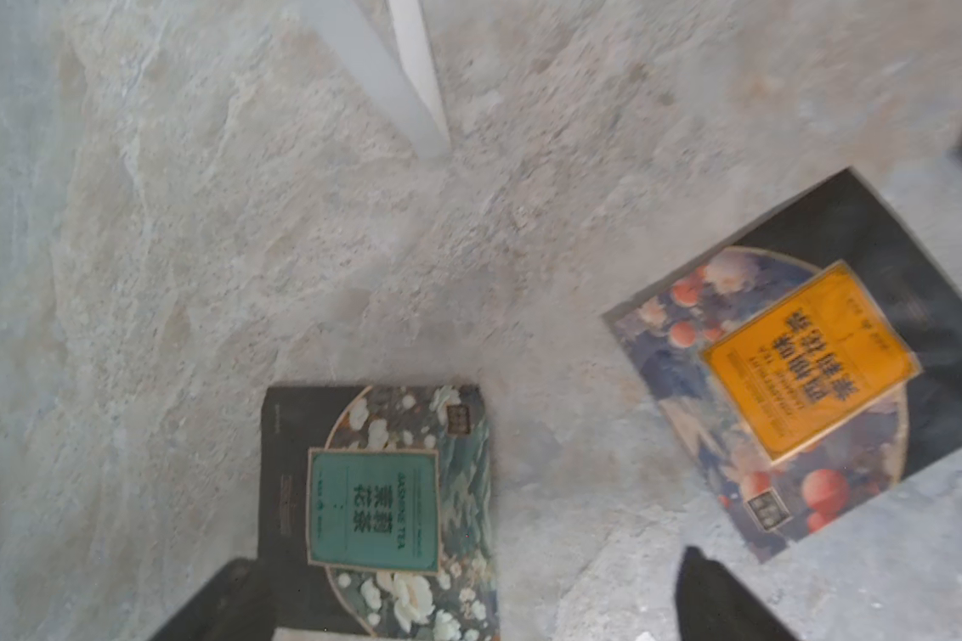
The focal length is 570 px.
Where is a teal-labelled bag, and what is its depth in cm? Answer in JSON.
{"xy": [382, 509], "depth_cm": 19.4}
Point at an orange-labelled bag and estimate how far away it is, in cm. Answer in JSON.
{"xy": [816, 365], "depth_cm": 17.1}
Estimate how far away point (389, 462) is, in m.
0.196
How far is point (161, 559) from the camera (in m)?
0.211
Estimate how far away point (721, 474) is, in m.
0.174
